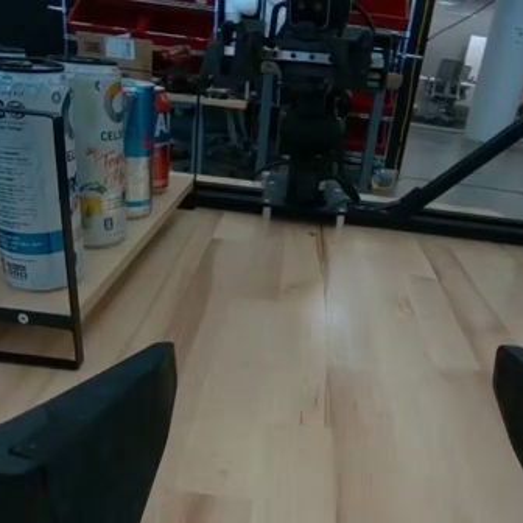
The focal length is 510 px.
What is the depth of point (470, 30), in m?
4.04
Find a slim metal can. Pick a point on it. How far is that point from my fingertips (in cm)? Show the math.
Where the fingertips would meet: at (349, 373), depth ≈ 11.0 cm
Slim metal can: at (137, 140), depth ≈ 49.7 cm
Forward = object depth - fingertip depth = 49.7 - 11.0 = 38.7 cm
Right of the fingertips ≈ -17.3 cm
Down from the fingertips ≈ -16.2 cm
Straight-line distance = √(forward² + right² + down²) = √(38.7² + (-17.3)² + (-16.2)²) = 45.4 cm
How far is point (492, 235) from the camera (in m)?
0.77
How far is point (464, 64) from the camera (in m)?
4.09
